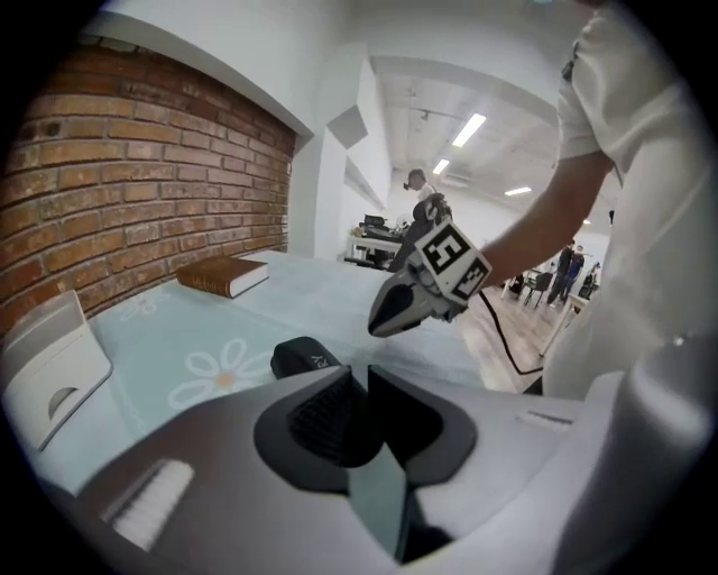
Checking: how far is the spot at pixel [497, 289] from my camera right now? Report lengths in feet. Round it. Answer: 12 ft
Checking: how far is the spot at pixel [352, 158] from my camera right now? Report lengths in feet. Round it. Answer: 5 ft
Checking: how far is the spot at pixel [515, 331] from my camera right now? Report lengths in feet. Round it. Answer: 6 ft
